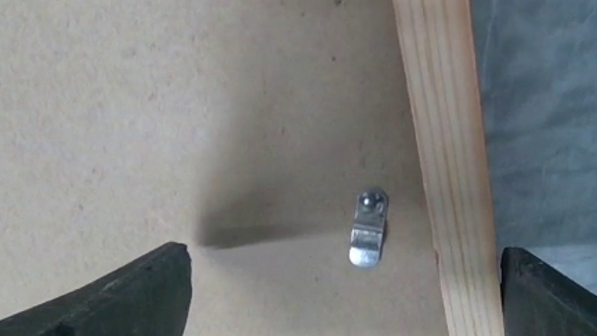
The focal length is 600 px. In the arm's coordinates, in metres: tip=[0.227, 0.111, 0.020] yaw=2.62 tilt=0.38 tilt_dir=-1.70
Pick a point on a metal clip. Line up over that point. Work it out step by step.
Metal clip: pixel (369, 230)
Where the gripper would land: (350, 234)
Gap right in the picture ≈ 0.005 m
Gap up in the picture ≈ 0.002 m
Picture right, in the arm's axes = (cos(yaw), sin(yaw)) = (cos(2.62), sin(2.62)) = (-0.867, 0.498)
Picture up, in the arm's axes = (-sin(yaw), cos(yaw)) = (-0.498, -0.867)
Move = gap right · picture right + gap up · picture up = 0.005 · (-0.867, 0.498) + 0.002 · (-0.498, -0.867) = (-0.005, 0.001) m
Goal = tip + move = (0.227, 0.111) + (-0.005, 0.001) = (0.222, 0.112) m
Distance to move = √((-0.005)² + 0.001²) = 0.005 m
Lined up before moving (within 0.02 m)? 0.005 < 0.02, so yes
